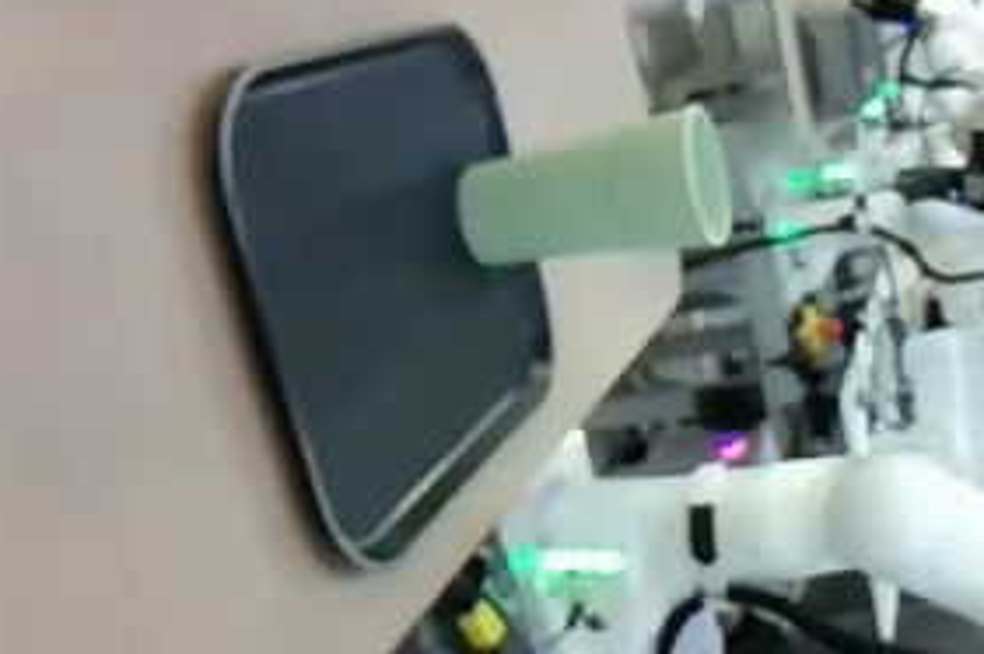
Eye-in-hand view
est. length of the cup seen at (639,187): 0.168 m
